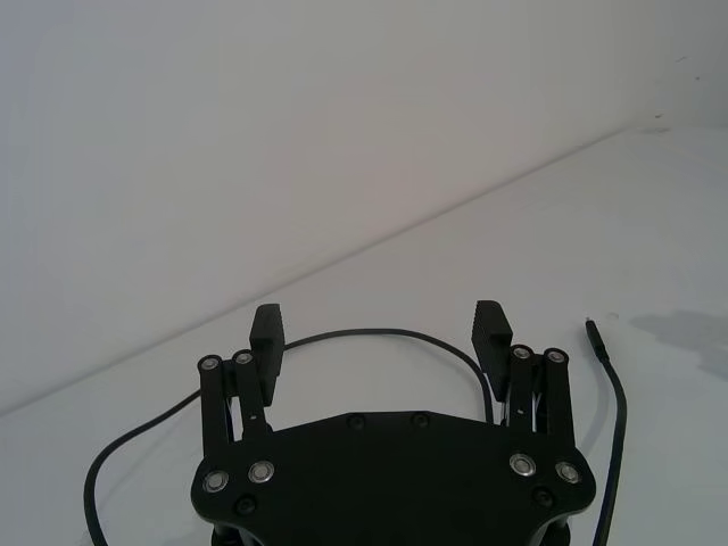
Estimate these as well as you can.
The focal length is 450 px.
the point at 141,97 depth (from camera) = 342mm
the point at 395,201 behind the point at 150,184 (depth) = 138mm
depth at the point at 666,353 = 309mm
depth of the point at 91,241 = 362mm
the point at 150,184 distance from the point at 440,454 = 347mm
